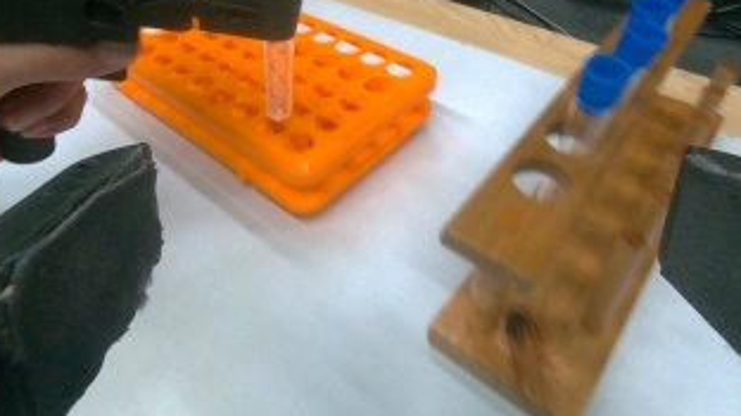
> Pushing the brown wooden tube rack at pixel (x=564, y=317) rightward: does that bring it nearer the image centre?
no
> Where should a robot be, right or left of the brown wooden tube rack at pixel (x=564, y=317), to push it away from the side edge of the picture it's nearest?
right
